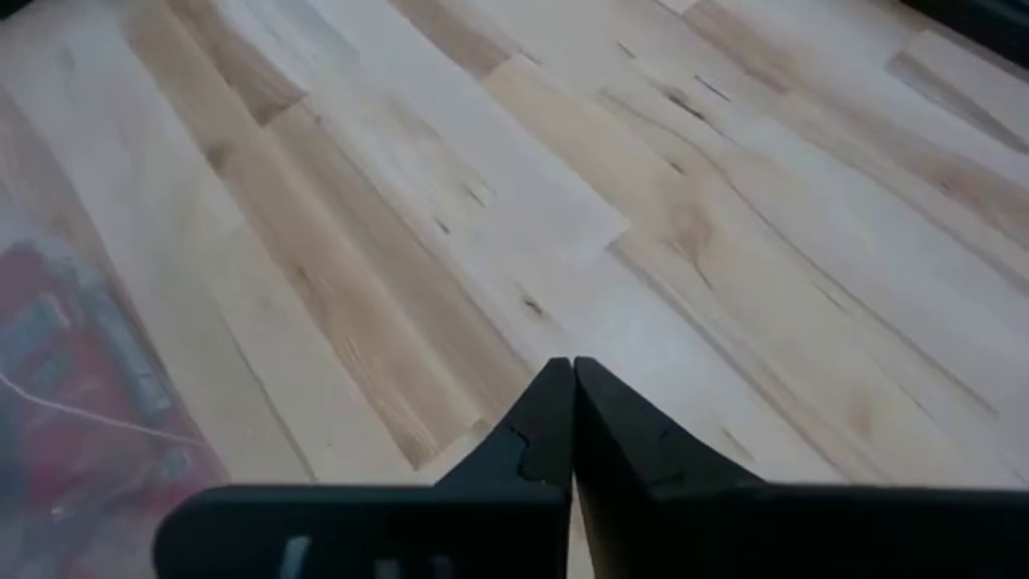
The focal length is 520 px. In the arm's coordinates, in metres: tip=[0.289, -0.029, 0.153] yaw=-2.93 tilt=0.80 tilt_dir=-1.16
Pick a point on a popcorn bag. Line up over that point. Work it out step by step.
Popcorn bag: pixel (105, 452)
Where the gripper would land: (606, 459)
Offset right in the picture ≈ -0.275 m
Offset up in the picture ≈ 0.005 m
Picture right, in the arm's axes = (cos(yaw), sin(yaw)) = (cos(-2.93), sin(-2.93)) = (-0.978, -0.210)
Picture up, in the arm's axes = (-sin(yaw), cos(yaw)) = (0.210, -0.978)
Move = offset right × picture right + offset up × picture up = -0.275 × (-0.978, -0.210) + 0.005 × (0.210, -0.978) = (0.270, 0.053) m
New position = tip + move = (0.289, -0.029) + (0.270, 0.053) = (0.559, 0.024) m
Length of the move = √(0.270² + 0.053²) = 0.275 m
Lined up before the move (within 0.02 m)? 0.275 ≥ 0.02, so no
